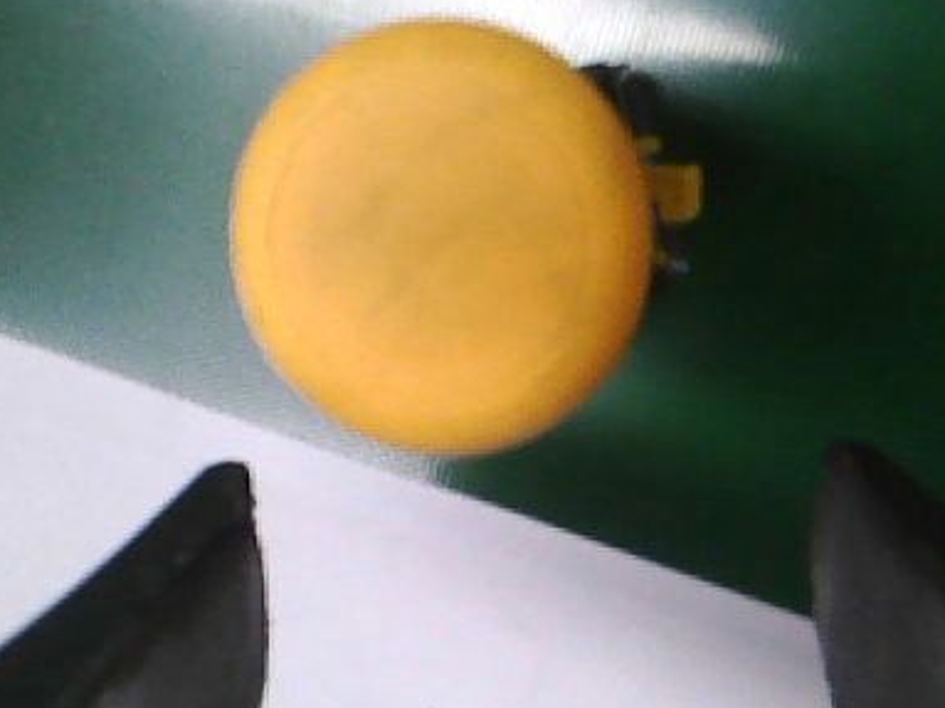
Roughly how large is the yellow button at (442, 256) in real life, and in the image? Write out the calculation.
True size ≈ 3.5 cm
Endpoints: (442, 23), (442, 452)
Apparent size = 452 − 23 = 429 px
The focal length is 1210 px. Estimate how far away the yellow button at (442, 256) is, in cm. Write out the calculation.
Distance = focal length × true size / apparent size = 1210 × 3.5 / 429 = 9.9 cm
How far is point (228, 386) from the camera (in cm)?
19.1
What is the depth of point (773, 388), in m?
0.178
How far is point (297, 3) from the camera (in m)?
0.185
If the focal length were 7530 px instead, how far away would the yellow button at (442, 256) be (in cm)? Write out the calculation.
Distance = focal length × true size / apparent size = 7530 × 3.5 / 429 = 61.4 cm
